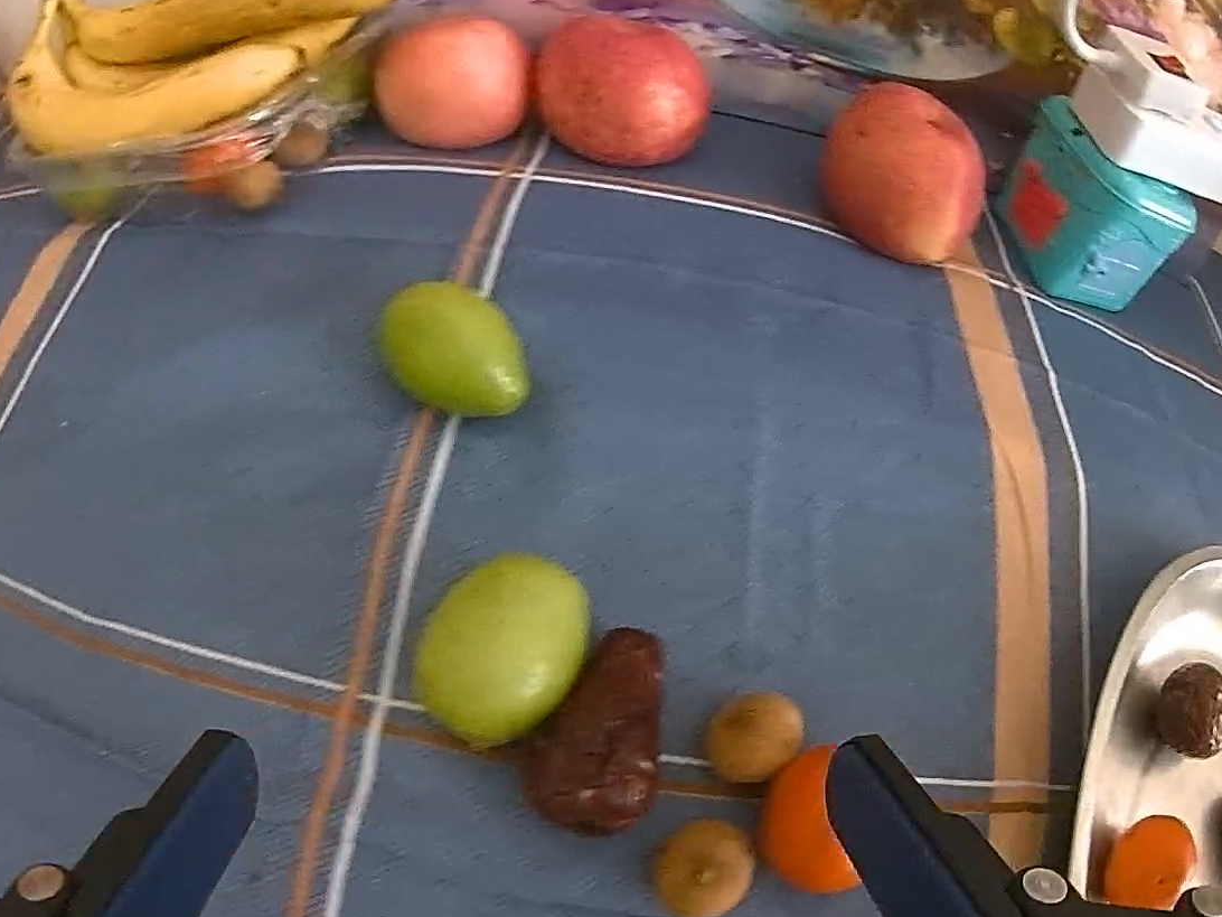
Question: After rotating the image 180 degrees, would the green fruit seen at (503, 664) be shown lower than the orange tangerine seen at (802, 820)?
A) yes
B) no
Answer: A) yes

Question: Which half of the picture would contain the orange tangerine seen at (802, 820), left or right, after a flip that keeps the top and bottom edges where they are?
A) left
B) right
Answer: A) left

Question: If the dark red date is to end up where the orange tangerine seen at (802, 820) is now, must it go left or right in the camera view?
A) right
B) left
Answer: A) right

